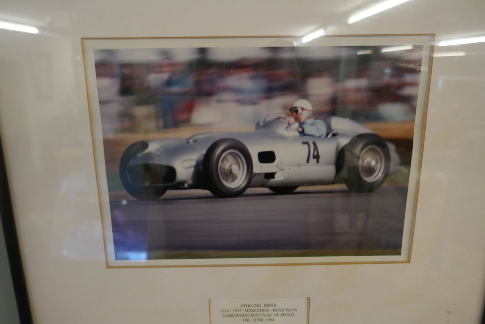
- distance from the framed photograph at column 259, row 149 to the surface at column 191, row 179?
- about 7.2 centimetres
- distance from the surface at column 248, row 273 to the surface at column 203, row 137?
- about 14.6 centimetres
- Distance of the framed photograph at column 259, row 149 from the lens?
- about 31.9 centimetres
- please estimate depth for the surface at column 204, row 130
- about 31.5 centimetres
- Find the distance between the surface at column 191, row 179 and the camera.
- about 32.0 centimetres
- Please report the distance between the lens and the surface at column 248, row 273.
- about 33.7 centimetres
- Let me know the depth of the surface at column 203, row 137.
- about 31.6 centimetres
